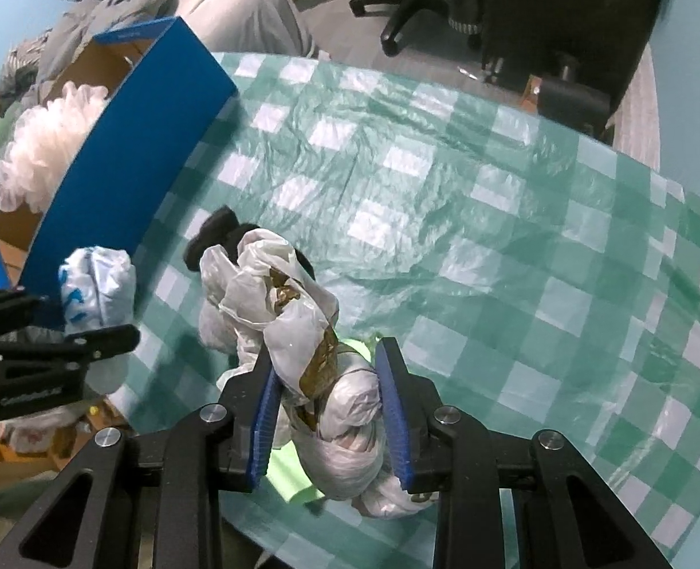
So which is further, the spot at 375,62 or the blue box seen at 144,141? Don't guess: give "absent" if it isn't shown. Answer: spot at 375,62
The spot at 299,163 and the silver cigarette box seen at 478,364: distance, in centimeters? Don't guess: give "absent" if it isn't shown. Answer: absent
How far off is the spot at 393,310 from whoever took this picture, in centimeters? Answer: 23.0
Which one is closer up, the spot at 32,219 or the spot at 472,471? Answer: spot at 472,471
